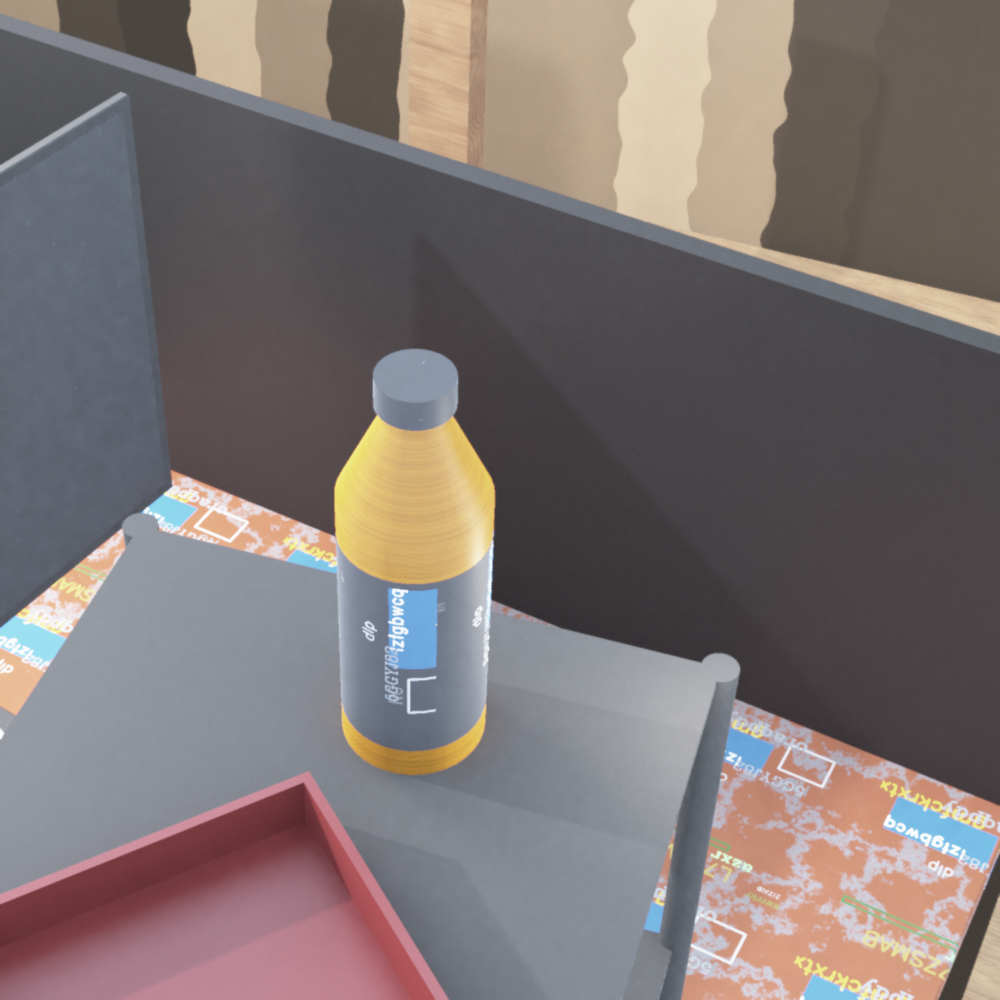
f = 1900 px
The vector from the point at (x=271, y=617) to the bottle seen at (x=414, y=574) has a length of 16cm.
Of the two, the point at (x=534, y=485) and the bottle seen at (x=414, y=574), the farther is the point at (x=534, y=485).
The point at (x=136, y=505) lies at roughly 158cm from the camera.
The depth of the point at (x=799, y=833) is 153cm.
